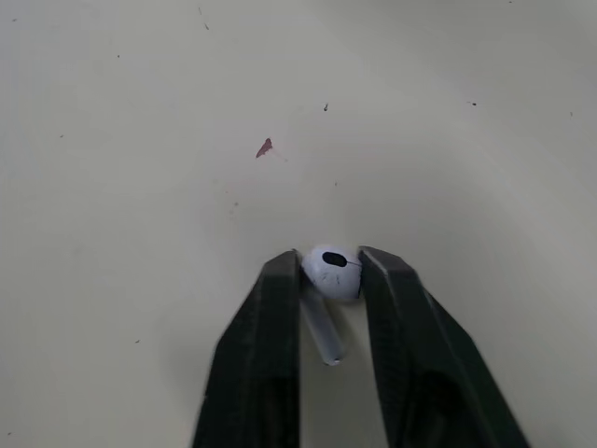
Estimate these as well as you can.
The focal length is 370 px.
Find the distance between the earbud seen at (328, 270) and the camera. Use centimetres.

9.3 centimetres.

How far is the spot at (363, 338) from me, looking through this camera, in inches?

3.7 inches.

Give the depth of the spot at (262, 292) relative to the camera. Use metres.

0.075 metres.

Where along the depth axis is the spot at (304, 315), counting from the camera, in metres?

0.095 metres.

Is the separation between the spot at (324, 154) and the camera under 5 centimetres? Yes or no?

No.

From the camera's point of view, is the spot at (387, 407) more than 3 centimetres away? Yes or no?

Yes.

